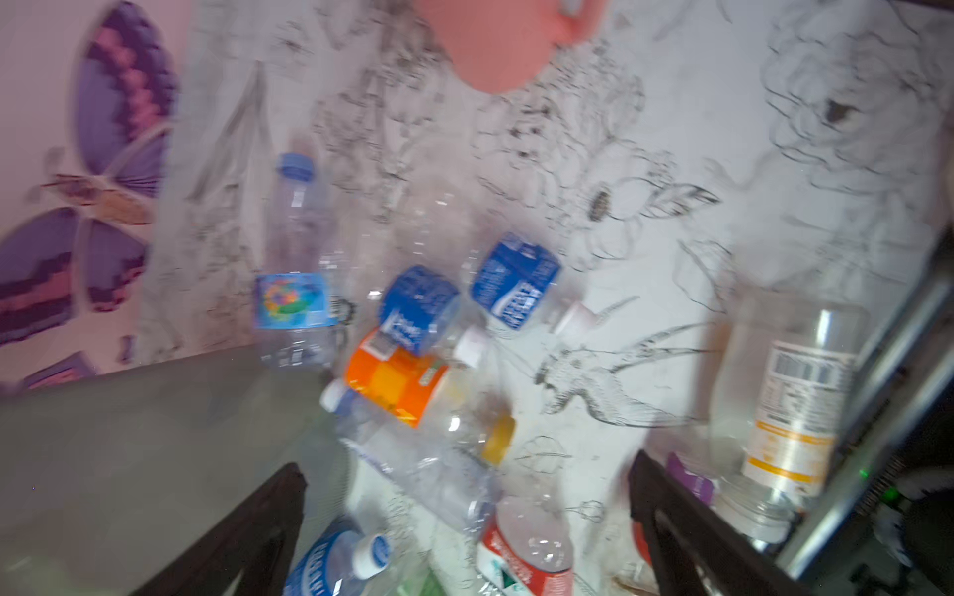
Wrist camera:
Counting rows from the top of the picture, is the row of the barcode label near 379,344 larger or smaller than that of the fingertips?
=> smaller
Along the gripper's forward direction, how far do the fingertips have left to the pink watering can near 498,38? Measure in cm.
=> around 20.8 cm
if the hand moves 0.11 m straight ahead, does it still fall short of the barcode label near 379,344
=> yes
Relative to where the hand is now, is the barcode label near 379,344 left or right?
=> left
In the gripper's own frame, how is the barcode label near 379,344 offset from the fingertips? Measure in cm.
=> 7.9 cm left, 8.0 cm down, 17.8 cm forward
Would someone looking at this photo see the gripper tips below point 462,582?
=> no
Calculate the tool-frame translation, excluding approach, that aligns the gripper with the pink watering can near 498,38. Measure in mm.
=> 18 mm right, 129 mm up
